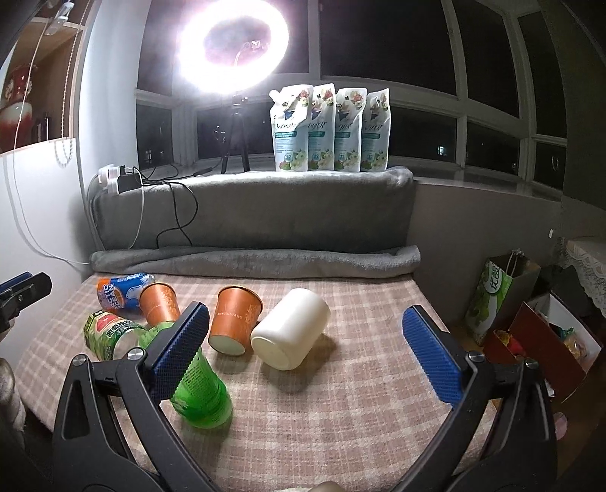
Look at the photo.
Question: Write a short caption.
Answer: A gripper reaches toward cups, cans and bottles on a checkered cloth, with a ring light glowing behind them.

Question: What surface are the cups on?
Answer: They are on a surface covered with a pink and white checkered cloth.

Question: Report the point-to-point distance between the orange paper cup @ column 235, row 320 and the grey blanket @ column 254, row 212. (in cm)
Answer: The orange paper cup @ column 235, row 320 and the grey blanket @ column 254, row 212 sit about 24.5 cm from each other.

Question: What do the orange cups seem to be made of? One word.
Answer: Paper

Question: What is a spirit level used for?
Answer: Checking if a surface is level

